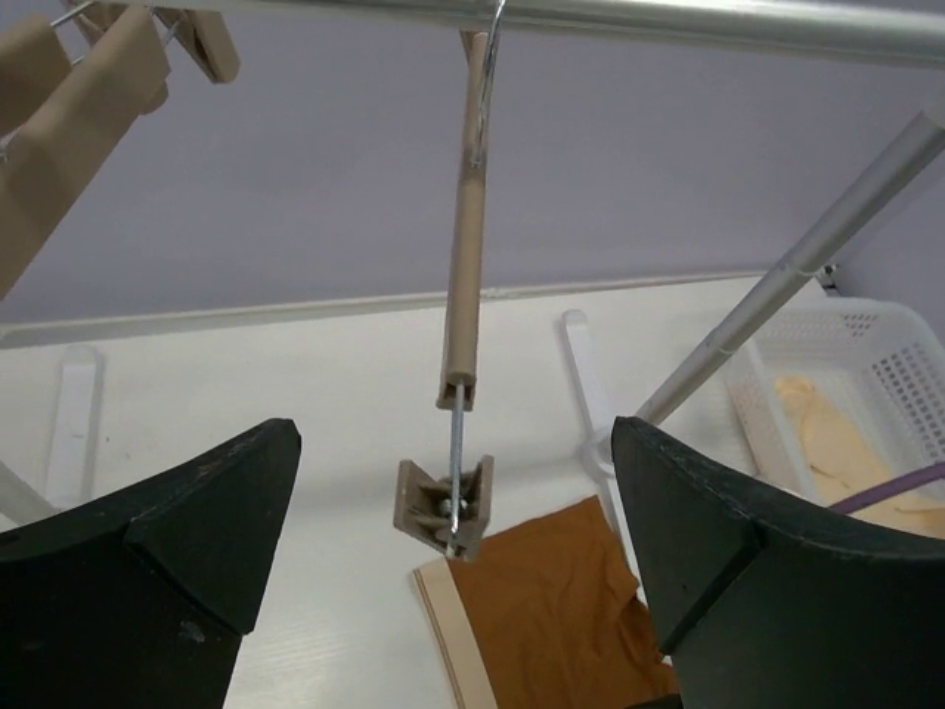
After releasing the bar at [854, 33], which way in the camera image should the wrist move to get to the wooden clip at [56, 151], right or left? left
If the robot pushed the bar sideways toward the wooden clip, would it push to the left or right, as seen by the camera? left
